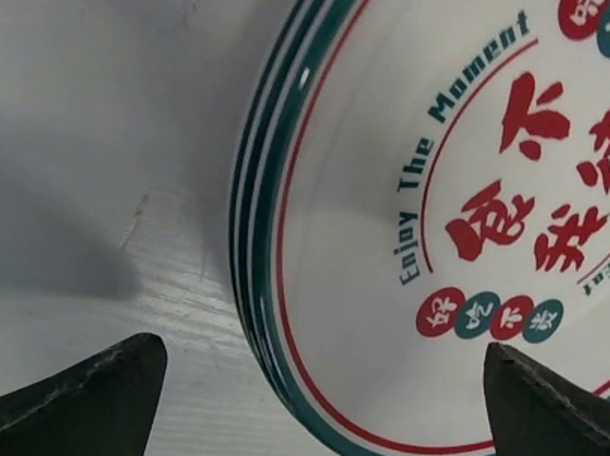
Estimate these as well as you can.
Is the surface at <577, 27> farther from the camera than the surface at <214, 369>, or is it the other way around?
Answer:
The surface at <214, 369>.
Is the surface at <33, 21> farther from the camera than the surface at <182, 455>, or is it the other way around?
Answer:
The surface at <182, 455>.
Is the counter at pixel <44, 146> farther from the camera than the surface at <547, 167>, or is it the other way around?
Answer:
The surface at <547, 167>.
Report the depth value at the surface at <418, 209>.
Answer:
Roughly 16.1 centimetres.
